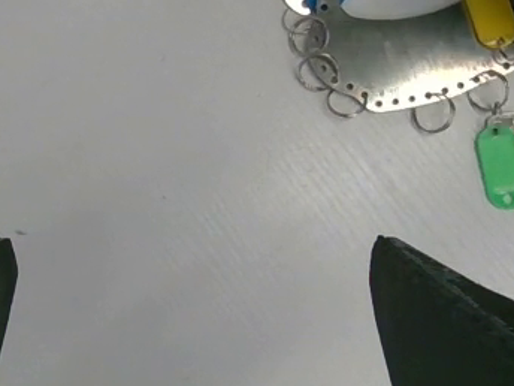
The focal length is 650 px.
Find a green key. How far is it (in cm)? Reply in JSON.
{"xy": [501, 163], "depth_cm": 36.0}
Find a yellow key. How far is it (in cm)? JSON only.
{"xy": [496, 29], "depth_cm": 35.7}
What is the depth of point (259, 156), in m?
0.379
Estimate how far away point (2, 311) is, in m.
0.142
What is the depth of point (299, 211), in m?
0.376
